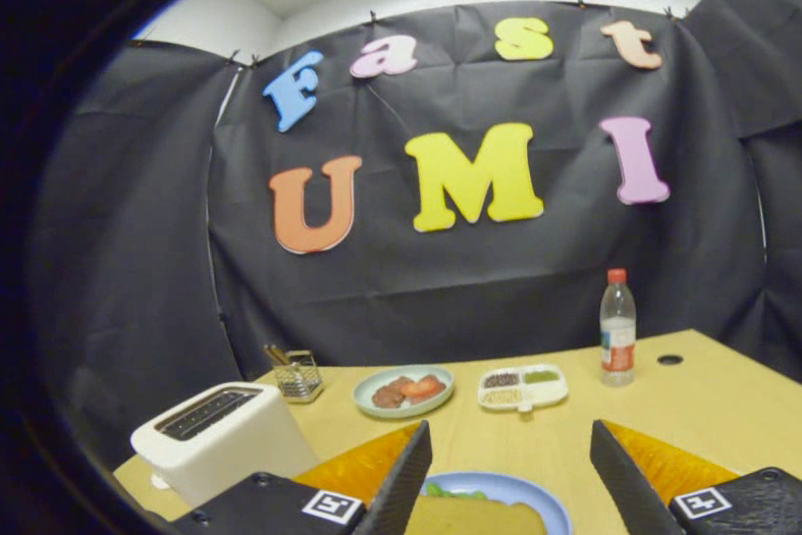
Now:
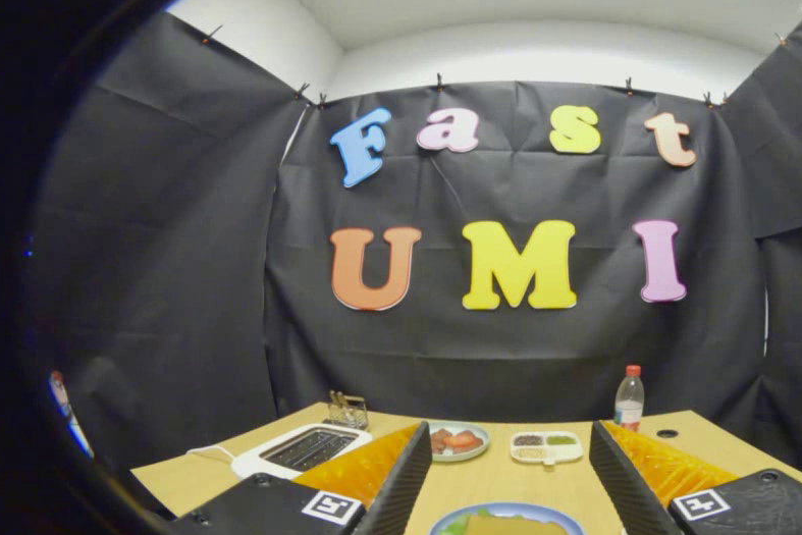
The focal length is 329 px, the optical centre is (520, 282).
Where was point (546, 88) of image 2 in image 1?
[489, 7]
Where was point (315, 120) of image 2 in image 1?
[248, 80]
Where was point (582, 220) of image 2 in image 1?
[540, 121]
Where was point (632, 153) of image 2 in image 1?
[590, 57]
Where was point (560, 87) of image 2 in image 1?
[505, 5]
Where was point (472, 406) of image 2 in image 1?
[437, 343]
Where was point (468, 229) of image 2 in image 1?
[411, 145]
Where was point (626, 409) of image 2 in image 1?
[614, 328]
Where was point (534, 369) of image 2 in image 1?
[504, 293]
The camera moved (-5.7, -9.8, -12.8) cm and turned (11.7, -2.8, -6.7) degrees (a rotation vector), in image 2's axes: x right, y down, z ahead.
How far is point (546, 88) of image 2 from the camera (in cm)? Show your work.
In image 1: (489, 7)
Lens distortion: too large to triangulate
Depth by eye ~ 108.6 cm
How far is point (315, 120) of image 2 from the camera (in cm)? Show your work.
In image 1: (248, 80)
Lens distortion: too large to triangulate
Depth by eye ~ 99.9 cm
